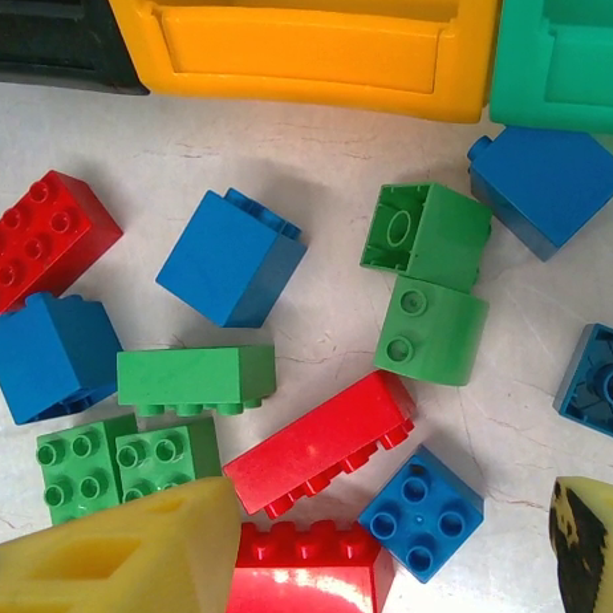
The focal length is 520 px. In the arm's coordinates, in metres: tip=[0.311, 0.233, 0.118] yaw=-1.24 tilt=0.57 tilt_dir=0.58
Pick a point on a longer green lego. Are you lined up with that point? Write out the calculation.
Longer green lego: at (227, 380)
Where the gripper would land: (437, 425)
Offset right in the image ≈ -0.068 m
Offset up in the image ≈ 0.019 m
Image right, in the arm's axes = (cos(yaw), sin(yaw)) = (cos(-1.24), sin(-1.24)) = (0.325, -0.946)
Image up, in the arm's axes = (-sin(yaw), cos(yaw)) = (0.946, 0.325)
Move = offset right × image right + offset up × image up = -0.068 × (0.325, -0.946) + 0.019 × (0.946, 0.325) = (-0.004, 0.071) m
Target = tip + move = (0.311, 0.233) + (-0.004, 0.071) = (0.307, 0.304) m
Distance to move = √((-0.004)² + 0.071²) = 0.071 m
Lined up (within 0.02 m)? 0.071 ≥ 0.02, so no
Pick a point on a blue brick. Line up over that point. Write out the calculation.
Blue brick: at (425, 512)
Where the gripper would land: (437, 425)
Offset right in the image ≈ -0.003 m
Offset up in the image ≈ -0.027 m
Image right, in the arm's axes = (cos(yaw), sin(yaw)) = (cos(-1.24), sin(-1.24)) = (0.325, -0.946)
Image up, in the arm's axes = (-sin(yaw), cos(yaw)) = (0.946, 0.325)
Move = offset right × image right + offset up × image up = -0.003 × (0.325, -0.946) + (-0.027) × (0.946, 0.325) = (-0.027, -0.006) m
Target = tip + move = (0.311, 0.233) + (-0.027, -0.006) = (0.284, 0.227) m
Distance to move = √((-0.027)² + (-0.006)²) = 0.028 m
Already lined up (within 0.02 m)? 0.028 ≥ 0.02, so no
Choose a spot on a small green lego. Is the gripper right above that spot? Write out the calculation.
Small green lego: at (157, 459)
Where the gripper would land: (437, 425)
Offset right in the image ≈ -0.102 m
Offset up in the image ≈ -0.010 m
Image right, in the arm's axes = (cos(yaw), sin(yaw)) = (cos(-1.24), sin(-1.24)) = (0.325, -0.946)
Image up, in the arm's axes = (-sin(yaw), cos(yaw)) = (0.946, 0.325)
Move = offset right × image right + offset up × image up = -0.102 × (0.325, -0.946) + (-0.010) × (0.946, 0.325) = (-0.043, 0.093) m
Target = tip + move = (0.311, 0.233) + (-0.043, 0.093) = (0.268, 0.326) m
Distance to move = √((-0.043)² + 0.093²) = 0.102 m
Lined up (within 0.02 m)? 0.102 ≥ 0.02, so no
